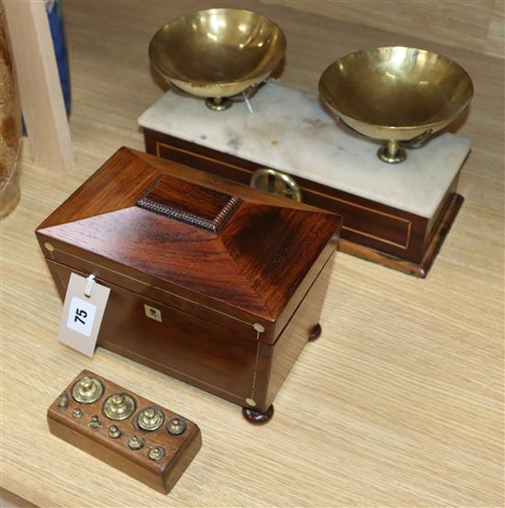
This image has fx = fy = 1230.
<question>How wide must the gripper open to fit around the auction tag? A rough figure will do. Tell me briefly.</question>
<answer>For the auction tag, the width is 38 mm.</answer>
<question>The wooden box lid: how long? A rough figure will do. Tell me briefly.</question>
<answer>Measured along its longest side, the wooden box lid is about 246 mm.</answer>
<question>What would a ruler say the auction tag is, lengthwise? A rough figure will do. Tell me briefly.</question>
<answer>The longest measurement of the auction tag is around 69 mm.</answer>
